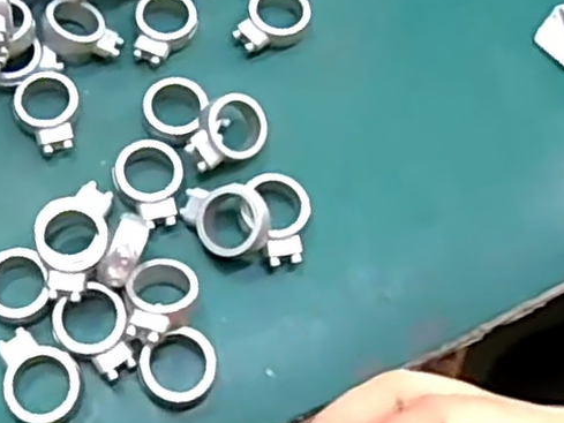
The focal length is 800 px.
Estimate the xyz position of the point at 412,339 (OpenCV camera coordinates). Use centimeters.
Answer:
(4.4, 4.5, 30.7)

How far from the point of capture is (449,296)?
31.6cm

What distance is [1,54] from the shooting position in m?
0.296

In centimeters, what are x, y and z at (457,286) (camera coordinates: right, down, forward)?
(6.2, 2.7, 31.9)

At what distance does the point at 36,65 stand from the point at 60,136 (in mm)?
34

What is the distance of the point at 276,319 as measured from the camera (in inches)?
11.81

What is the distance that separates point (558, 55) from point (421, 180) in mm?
84

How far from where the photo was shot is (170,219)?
0.300 m

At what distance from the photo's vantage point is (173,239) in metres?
0.302

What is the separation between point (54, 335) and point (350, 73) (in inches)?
6.41

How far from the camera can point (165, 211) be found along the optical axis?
0.982ft

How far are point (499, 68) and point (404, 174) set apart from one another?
67 mm

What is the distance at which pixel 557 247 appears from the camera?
33.2 cm

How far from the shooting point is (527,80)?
35.7 cm

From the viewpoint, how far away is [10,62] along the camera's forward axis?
303 millimetres

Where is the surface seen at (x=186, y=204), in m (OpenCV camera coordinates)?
(-0.036, -0.003, 0.302)
